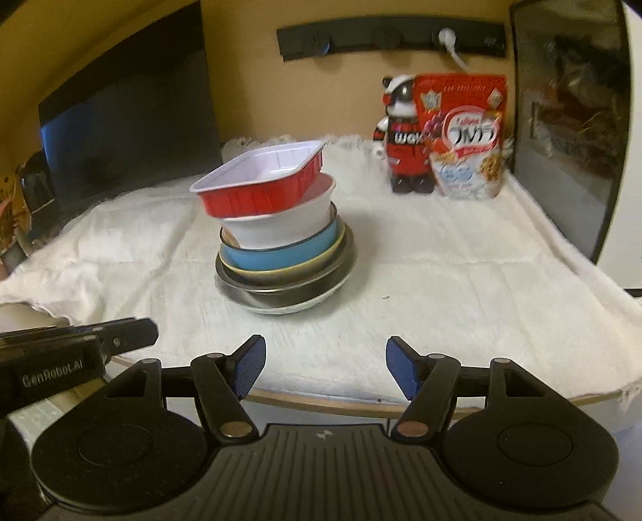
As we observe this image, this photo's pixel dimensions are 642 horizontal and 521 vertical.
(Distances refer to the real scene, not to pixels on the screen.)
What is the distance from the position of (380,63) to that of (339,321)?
547mm

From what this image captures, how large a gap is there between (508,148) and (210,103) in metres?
0.634

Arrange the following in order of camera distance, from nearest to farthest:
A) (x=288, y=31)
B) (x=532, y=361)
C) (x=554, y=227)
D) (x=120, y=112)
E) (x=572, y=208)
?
(x=532, y=361) → (x=572, y=208) → (x=554, y=227) → (x=288, y=31) → (x=120, y=112)

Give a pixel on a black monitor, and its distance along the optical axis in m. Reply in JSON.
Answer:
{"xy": [120, 132], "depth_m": 0.581}

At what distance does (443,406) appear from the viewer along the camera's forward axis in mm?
63

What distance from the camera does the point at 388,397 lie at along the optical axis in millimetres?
250

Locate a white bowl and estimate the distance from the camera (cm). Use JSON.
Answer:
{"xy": [281, 223], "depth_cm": 28.5}

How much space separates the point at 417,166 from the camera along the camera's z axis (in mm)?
528

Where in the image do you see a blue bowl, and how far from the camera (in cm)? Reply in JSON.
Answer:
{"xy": [281, 251], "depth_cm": 30.2}

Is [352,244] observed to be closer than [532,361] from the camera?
No

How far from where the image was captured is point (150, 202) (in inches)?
24.39

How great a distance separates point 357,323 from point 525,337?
19.3cm

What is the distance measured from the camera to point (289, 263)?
30.9 cm

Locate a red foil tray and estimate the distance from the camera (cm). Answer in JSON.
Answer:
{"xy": [261, 184], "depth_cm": 25.6}

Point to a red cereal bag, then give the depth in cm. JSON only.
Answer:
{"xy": [466, 136], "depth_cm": 46.9}

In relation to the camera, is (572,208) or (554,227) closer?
(572,208)

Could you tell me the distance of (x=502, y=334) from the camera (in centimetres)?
27.7

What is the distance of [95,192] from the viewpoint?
0.689m

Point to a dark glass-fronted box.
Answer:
(569, 120)

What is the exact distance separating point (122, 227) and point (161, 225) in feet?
0.435

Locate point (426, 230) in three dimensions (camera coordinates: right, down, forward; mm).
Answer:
(167, -66, 459)

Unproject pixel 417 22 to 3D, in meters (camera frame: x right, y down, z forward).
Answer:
(0.192, -0.501, 0.425)

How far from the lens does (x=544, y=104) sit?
356mm
